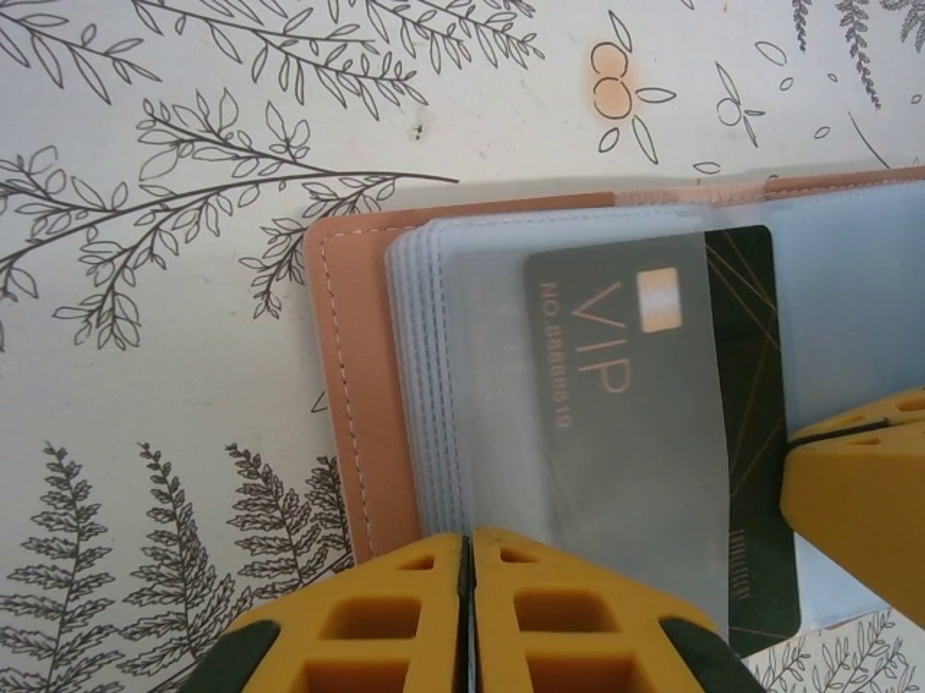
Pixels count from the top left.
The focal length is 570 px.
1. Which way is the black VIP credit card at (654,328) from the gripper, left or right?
Right
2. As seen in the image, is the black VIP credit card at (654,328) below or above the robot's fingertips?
Above
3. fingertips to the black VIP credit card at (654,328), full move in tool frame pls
1.3 in to the right, then 1.2 in up, then 1.0 in forward
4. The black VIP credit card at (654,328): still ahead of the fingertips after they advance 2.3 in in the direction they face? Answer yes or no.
No
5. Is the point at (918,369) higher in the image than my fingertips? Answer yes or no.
Yes
